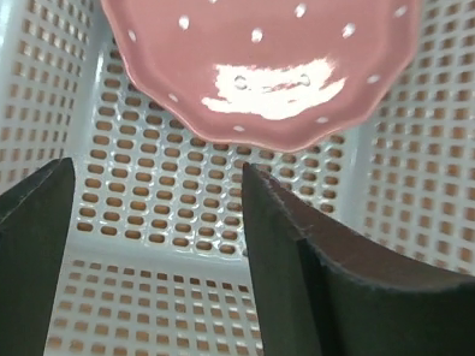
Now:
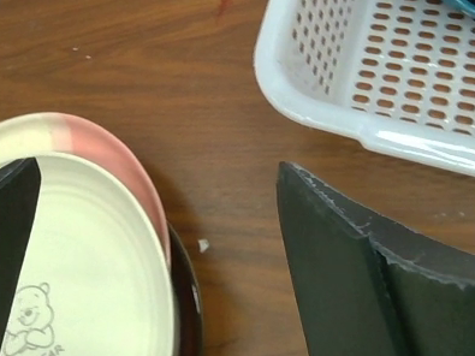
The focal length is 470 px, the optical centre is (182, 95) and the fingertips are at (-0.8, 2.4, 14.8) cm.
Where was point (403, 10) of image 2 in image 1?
[127, 104]
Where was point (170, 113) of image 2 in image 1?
out of view
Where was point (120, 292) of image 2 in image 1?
out of view
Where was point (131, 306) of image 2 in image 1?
out of view
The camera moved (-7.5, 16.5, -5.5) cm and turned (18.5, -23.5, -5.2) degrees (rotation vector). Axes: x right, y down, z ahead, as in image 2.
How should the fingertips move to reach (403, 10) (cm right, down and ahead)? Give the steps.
Same point in image 1: (127, 104)
Lens distortion: small
With the camera's turn undone = (127, 104) rotated by (-18.5, 23.5, 5.2) degrees = (320, 272)
Shift in y = 272 - 10 = 262 px
Pixels from centre = 272 - 95 = 177 px
Depth = (focal length · move down - pixels from centre · move ahead) / shift = (470 · 16.5 - 177 · (-5.5)) / 262 = (7755 - (-973.5)) / 262 = 8728.5 / 262 = 33.3 cm
Right of the camera ≈ 15.8 cm
Down from the camera ≈ -6.1 cm
From the fingertips = (right, down, depth) - fingertips = (15.8, -6.1, 33.3) - (-0.8, 2.4, 14.8) = (16.6, -8.5, 18.5) cm
Between the fingers? no
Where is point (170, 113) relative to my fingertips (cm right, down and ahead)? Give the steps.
Same point in image 1: out of view, so can't triangulate
Depth by eye ≈ 36.3 cm
Right of the camera = (x - centre x) · depth / focal length = (170 - 182) · 36.3 / 470 = -0.9 cm
Down from the camera = (y - centre y) · depth / focal length = (113 - 95) · 36.3 / 470 = 1.4 cm
From the fingertips = (right, down, depth) - fingertips = (-0.9, 1.4, 36.3) - (-0.8, 2.4, 14.8) = (-0.1, -1.0, 21.5) cm
Between the fingers? no
